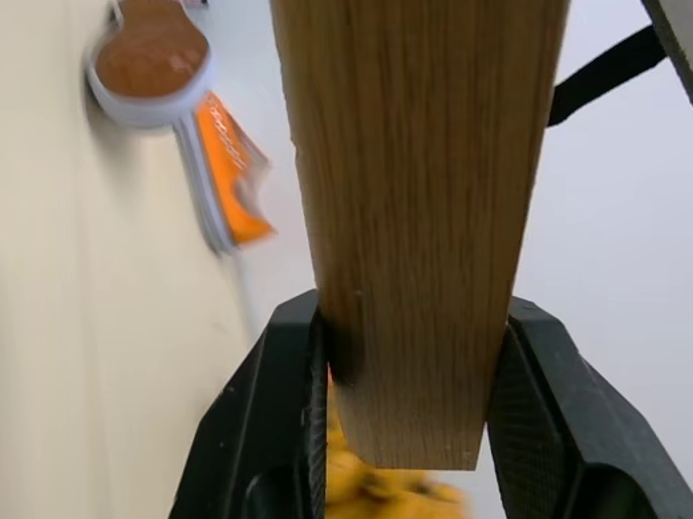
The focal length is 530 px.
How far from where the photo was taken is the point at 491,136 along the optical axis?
2.40 inches

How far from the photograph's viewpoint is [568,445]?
6.0 cm

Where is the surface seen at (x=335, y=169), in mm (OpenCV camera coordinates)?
(-1, -11, 65)

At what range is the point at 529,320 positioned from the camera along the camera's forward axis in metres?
0.078

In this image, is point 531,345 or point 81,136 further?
point 81,136

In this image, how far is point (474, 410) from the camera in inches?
3.62

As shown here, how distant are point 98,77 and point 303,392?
343 millimetres

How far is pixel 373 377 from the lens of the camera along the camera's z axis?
8.9 cm

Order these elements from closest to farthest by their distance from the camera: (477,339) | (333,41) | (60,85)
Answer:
(333,41) < (477,339) < (60,85)

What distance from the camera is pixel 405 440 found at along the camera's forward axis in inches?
4.05

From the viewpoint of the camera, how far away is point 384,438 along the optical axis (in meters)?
0.104

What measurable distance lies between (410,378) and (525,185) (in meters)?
0.039

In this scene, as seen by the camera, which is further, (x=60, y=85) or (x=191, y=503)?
(x=60, y=85)

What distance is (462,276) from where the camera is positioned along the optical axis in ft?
0.236

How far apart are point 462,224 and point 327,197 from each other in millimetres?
18

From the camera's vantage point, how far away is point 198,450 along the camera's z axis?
2.47 inches

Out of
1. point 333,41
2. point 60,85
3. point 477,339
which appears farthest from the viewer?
point 60,85

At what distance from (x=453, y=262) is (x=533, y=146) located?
0.018 m

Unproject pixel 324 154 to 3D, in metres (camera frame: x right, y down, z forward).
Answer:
(-0.003, -0.013, 0.064)

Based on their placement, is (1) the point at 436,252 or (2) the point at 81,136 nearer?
(1) the point at 436,252

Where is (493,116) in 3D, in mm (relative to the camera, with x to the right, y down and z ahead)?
(17, -16, 60)

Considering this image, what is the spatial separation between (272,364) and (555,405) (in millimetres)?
36
